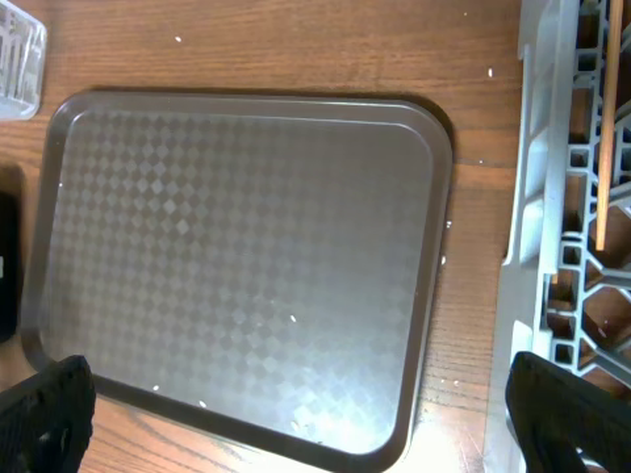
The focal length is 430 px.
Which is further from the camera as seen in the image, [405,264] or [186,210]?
[186,210]

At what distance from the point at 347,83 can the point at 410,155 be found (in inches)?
3.30

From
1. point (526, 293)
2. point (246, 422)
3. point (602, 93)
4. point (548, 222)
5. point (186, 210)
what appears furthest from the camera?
point (186, 210)

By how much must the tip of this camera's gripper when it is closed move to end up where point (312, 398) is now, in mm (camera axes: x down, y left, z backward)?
(102, -3, -264)

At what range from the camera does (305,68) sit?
0.376m

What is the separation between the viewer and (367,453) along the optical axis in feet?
1.130

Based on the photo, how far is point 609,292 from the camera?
301 mm

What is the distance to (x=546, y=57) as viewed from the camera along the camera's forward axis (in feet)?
0.818

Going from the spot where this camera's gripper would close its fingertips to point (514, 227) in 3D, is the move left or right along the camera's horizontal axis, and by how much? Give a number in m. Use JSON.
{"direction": "right", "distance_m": 0.138}

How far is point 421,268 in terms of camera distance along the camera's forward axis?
13.37 inches

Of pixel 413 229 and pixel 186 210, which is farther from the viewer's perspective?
pixel 186 210

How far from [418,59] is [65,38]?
0.388m

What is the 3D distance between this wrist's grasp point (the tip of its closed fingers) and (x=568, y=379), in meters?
0.055

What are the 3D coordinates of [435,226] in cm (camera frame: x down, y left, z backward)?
(-0.8, -9.3, -33.7)

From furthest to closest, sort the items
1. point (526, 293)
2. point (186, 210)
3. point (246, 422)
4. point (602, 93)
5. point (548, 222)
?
point (186, 210), point (246, 422), point (602, 93), point (526, 293), point (548, 222)

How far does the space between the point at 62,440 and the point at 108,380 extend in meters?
0.384

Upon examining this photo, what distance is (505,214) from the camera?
1.070 ft

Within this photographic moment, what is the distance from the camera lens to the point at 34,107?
455 mm

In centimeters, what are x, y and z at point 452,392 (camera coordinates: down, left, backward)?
(11.9, -10.4, -33.1)

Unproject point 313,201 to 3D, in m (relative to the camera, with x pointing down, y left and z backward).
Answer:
(-0.030, 0.002, -0.367)

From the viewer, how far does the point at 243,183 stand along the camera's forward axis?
15.20 inches

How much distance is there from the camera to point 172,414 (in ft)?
1.282

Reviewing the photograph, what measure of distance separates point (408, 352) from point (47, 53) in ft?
1.630

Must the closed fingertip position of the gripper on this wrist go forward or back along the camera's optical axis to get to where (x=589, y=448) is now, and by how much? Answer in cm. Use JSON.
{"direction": "back", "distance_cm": 2.1}

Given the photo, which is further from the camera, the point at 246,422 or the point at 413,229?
the point at 246,422

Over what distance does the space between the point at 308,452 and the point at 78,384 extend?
12.21 inches

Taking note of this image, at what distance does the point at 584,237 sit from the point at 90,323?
0.443 metres
